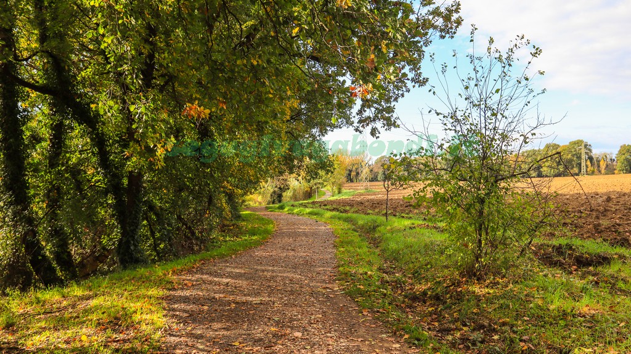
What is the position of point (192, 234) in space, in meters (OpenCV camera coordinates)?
(-4.73, 2.23, 11.43)

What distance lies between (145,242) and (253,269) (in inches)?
203

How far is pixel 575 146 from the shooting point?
6831 centimetres

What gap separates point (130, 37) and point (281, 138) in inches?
312

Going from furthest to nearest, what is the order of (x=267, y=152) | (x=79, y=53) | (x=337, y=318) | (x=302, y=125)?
(x=302, y=125), (x=267, y=152), (x=79, y=53), (x=337, y=318)

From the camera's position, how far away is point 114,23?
4316 mm

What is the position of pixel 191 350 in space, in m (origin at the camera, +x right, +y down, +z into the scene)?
(-1.73, 2.42, 4.14)

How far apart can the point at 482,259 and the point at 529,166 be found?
2.04 metres

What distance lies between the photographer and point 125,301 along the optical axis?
554cm

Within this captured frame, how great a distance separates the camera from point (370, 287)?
6711mm

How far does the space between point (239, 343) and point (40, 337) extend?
9.53 feet

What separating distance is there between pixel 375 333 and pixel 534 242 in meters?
5.61

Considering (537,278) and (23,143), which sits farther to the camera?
(23,143)

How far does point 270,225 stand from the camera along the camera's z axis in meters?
18.4

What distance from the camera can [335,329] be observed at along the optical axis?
192 inches

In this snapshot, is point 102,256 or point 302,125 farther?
point 302,125

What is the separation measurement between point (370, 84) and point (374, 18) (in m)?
0.72

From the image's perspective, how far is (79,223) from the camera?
29.0 ft

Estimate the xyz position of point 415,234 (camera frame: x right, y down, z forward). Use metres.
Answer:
(3.81, 2.19, 11.37)

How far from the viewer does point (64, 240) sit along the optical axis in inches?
368

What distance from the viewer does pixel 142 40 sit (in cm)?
558

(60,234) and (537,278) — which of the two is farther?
(60,234)

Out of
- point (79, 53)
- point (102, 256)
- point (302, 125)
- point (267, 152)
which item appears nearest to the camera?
point (79, 53)
